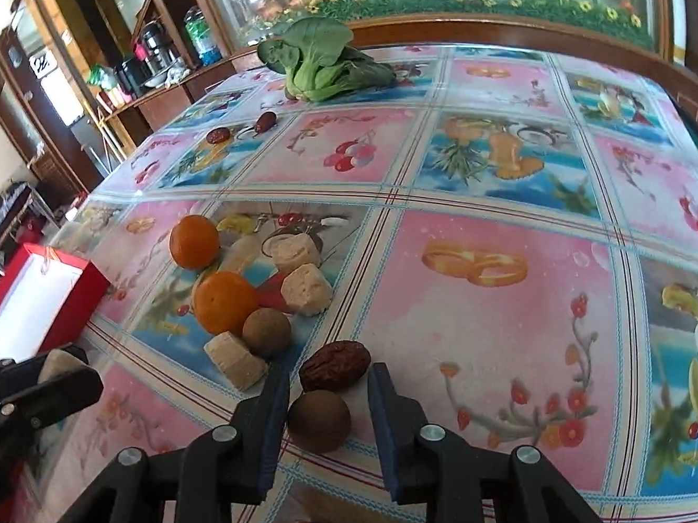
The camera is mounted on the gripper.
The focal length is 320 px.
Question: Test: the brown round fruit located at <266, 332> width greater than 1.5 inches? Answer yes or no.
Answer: no

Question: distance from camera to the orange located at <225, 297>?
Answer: Around 146 millimetres.

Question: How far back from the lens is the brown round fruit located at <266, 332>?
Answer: Close to 136 millimetres.

